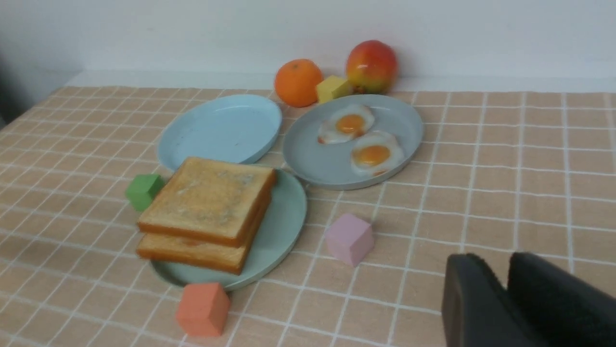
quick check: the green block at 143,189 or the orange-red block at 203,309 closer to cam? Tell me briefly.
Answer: The orange-red block, it seems.
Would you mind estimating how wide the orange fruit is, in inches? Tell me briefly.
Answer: I'd put it at 2.6 inches.
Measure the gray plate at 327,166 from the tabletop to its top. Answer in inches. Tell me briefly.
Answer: It's 0.7 inches tall.
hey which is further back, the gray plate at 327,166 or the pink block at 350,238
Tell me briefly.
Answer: the gray plate
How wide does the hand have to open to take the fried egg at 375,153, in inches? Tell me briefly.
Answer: Looks like 2.7 inches.
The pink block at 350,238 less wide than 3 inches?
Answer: yes
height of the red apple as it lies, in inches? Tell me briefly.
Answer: It stands 2.8 inches high.
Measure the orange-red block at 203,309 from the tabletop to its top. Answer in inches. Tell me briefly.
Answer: Its top is 1.3 inches up.
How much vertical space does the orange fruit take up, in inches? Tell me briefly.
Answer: It's 2.3 inches tall.
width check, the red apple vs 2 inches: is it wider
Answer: yes
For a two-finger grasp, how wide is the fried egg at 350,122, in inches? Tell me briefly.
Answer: It's about 3.3 inches across.
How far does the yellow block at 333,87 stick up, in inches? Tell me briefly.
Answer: Its top is 1.4 inches up.
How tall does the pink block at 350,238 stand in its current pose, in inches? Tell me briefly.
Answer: I'd say 1.4 inches.
